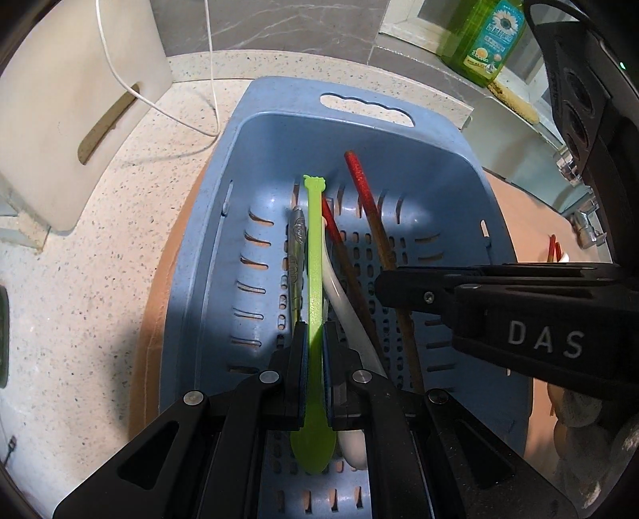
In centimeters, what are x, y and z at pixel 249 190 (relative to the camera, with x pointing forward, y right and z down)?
(15.7, -4.5, -5.1)

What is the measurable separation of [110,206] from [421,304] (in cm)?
26.1

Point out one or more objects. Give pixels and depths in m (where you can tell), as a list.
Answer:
- embossed metal utensil (297,248): 0.168 m
- white spoon (340,291): 0.151 m
- green soap bottle (483,36)
- lime-green spoon (315,260): 0.132 m
- blue slotted basket (279,132): 0.142 m

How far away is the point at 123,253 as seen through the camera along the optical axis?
6.16 inches

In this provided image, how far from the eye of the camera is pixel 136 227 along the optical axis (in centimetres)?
16.7

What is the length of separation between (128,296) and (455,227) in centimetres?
25.9

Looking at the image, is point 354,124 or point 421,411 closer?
point 421,411

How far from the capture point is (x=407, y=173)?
0.559 feet

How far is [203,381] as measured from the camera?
0.295ft

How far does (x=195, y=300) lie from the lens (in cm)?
8.8

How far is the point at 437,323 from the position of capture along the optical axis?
169 millimetres

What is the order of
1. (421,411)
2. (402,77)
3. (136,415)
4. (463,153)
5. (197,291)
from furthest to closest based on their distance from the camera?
(402,77) → (463,153) → (136,415) → (197,291) → (421,411)

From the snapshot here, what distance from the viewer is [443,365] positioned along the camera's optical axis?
154 mm

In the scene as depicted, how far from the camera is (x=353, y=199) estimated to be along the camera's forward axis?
0.643 ft

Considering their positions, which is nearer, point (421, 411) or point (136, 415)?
point (421, 411)

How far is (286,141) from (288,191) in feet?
0.15

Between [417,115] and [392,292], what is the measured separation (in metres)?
0.15

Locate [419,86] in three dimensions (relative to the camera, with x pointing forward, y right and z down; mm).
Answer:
(265, 151, -263)
